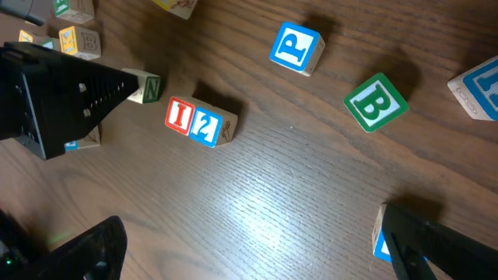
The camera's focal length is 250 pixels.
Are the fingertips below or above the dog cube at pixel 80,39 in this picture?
below
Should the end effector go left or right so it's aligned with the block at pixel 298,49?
right
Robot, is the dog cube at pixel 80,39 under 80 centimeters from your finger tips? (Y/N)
Y
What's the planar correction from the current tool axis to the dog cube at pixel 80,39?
19.5 centimeters left / 5.6 centimeters up
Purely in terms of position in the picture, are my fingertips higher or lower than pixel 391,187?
lower
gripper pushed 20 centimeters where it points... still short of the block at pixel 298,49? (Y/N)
N
